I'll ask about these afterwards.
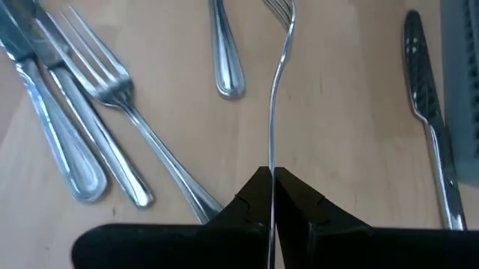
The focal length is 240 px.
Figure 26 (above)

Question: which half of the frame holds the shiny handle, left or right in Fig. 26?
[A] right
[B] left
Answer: B

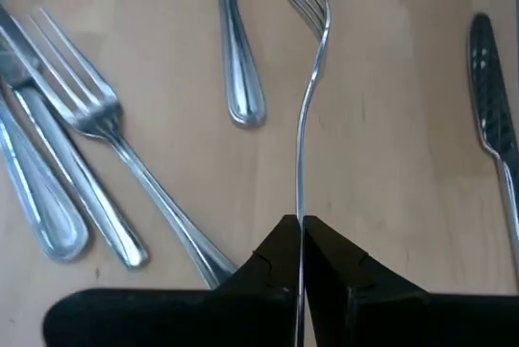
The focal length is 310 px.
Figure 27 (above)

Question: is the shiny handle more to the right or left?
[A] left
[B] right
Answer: A

